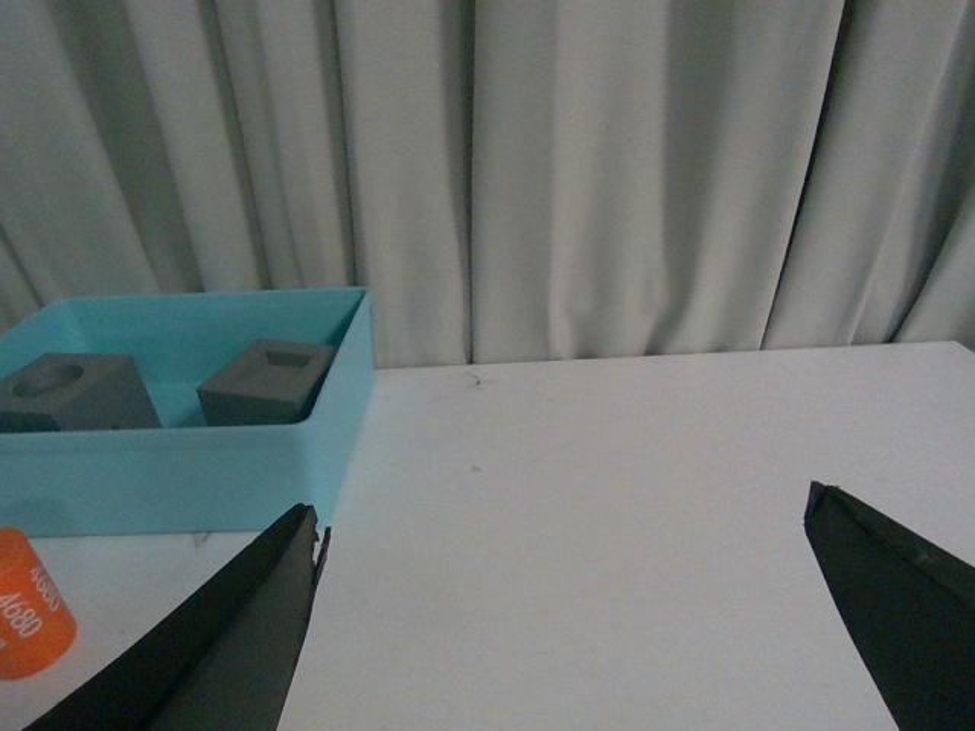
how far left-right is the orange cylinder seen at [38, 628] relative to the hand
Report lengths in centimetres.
27.1 left
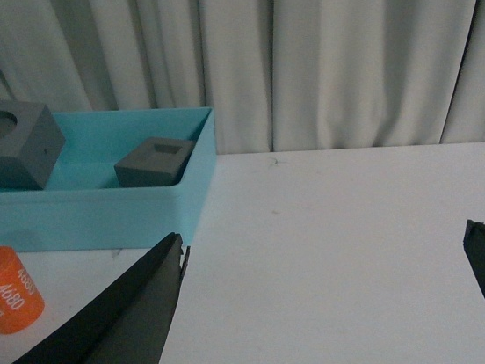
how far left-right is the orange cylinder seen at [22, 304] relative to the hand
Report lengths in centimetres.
27.1 left
